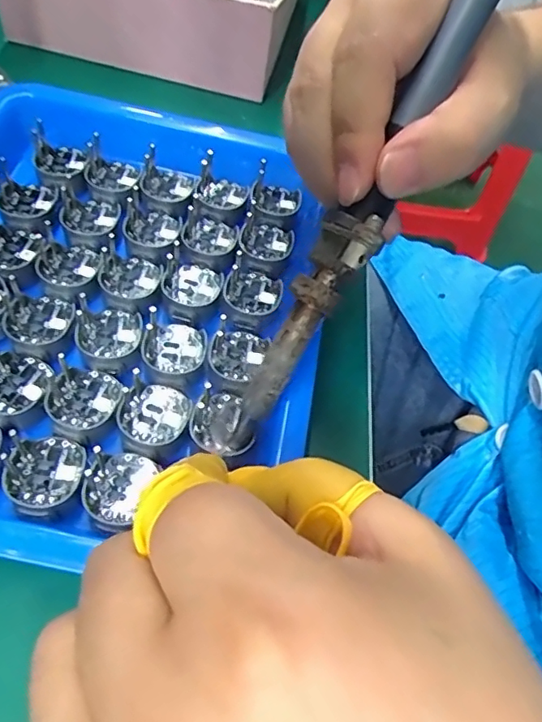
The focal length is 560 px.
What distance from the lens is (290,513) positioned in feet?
0.454

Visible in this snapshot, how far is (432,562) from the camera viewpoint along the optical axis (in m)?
0.117

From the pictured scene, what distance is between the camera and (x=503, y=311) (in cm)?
39.8

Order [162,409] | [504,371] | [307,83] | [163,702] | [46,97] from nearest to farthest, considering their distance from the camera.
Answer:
[163,702]
[307,83]
[162,409]
[46,97]
[504,371]

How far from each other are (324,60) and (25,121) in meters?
0.170

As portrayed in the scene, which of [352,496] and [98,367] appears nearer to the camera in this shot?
[352,496]

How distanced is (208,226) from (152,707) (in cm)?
21.2

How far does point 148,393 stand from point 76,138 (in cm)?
16.5

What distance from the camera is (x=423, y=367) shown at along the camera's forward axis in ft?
1.343

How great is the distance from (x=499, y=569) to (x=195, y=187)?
23.2 centimetres

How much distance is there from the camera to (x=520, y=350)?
361 millimetres

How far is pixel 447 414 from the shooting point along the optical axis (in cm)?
36.7

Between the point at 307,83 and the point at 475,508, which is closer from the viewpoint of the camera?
the point at 307,83

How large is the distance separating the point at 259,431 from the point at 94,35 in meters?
0.263

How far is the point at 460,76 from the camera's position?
188mm

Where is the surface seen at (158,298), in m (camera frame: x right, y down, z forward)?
(-0.047, -0.026, 0.234)

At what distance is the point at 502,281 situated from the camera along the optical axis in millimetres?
429

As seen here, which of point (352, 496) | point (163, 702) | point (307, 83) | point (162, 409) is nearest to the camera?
point (163, 702)

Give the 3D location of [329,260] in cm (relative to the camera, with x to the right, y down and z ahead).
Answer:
(2.0, -3.5, 19.1)

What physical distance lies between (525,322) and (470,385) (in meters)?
0.073

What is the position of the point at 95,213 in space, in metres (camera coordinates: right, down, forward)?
(-0.081, -0.068, 0.257)

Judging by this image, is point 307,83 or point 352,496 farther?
point 307,83

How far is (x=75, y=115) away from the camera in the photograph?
281 mm
